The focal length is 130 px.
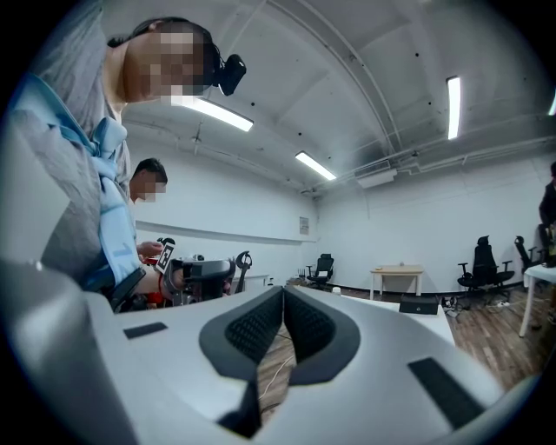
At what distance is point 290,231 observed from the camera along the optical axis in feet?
12.294

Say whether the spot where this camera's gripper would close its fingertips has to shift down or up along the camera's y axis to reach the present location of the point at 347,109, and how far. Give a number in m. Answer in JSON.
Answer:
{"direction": "up", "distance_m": 1.956}

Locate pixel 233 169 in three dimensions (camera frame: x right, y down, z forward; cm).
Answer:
(-118.8, -121.4, 292.5)

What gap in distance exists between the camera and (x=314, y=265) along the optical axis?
162.45 inches

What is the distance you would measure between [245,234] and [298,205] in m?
1.975

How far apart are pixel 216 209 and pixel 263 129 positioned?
1.834 metres

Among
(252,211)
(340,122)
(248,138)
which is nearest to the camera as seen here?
(340,122)

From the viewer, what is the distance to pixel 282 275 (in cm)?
341.1

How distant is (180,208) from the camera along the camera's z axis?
213.1 centimetres

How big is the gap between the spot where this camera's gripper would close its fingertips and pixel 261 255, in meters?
3.188

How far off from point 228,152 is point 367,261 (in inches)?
167.42

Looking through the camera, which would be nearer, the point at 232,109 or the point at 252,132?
the point at 232,109

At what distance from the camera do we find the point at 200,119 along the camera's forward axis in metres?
1.762

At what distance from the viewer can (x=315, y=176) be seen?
374.1 centimetres

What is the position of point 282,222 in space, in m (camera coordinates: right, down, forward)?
(0.007, 0.100, 3.624)

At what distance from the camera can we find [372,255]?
2968 millimetres

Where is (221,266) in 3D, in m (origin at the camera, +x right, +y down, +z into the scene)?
(-0.113, 0.086, 0.219)

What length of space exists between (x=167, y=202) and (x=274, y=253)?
271.5cm

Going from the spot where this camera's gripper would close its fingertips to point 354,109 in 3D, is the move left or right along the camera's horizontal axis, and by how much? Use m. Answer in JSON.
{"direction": "right", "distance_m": 1.258}

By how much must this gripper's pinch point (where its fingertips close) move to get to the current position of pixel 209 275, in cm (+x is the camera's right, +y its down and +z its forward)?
(-12.7, 5.1, 10.4)

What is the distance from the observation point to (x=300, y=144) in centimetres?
250.3

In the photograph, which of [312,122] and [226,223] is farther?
[226,223]

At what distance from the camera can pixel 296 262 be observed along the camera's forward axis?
12.401 ft

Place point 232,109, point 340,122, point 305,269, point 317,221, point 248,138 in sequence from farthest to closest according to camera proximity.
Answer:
point 317,221, point 305,269, point 248,138, point 340,122, point 232,109

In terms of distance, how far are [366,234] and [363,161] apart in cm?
197.7

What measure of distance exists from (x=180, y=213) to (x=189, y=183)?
636 millimetres

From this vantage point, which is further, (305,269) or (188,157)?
(305,269)
